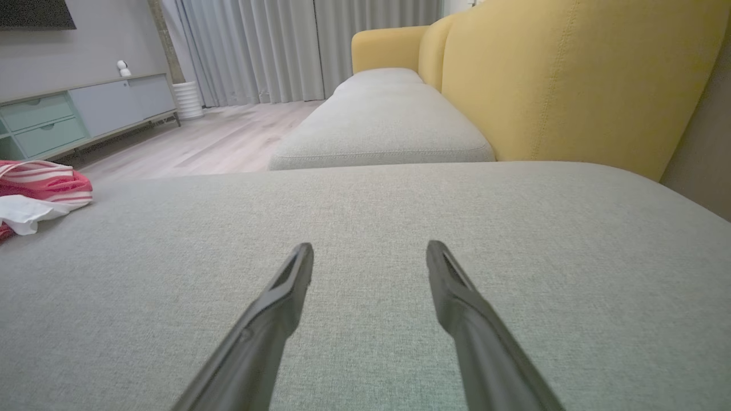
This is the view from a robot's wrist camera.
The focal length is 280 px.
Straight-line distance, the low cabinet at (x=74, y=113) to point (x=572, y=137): two hundred seventy-six centimetres.
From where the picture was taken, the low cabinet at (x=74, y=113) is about one hundred eighty centimetres away.
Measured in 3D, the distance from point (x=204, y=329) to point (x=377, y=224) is seventeen centimetres.
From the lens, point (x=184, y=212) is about thirty-four centimetres away.
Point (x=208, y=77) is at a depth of three hundred sixty centimetres.
